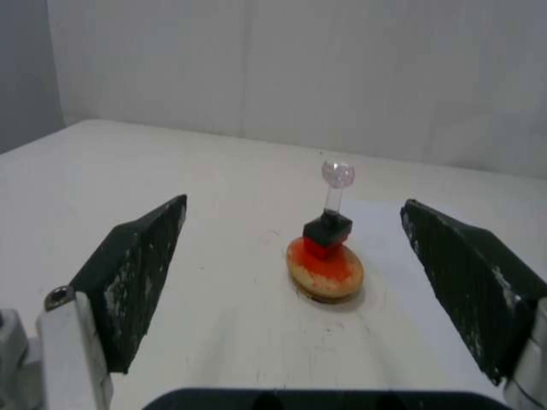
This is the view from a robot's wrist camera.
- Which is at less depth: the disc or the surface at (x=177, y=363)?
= surface at (x=177, y=363)
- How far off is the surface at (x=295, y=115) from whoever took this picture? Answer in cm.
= 53.2
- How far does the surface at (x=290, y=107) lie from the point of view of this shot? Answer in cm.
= 52.8
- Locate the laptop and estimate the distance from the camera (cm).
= Not found.
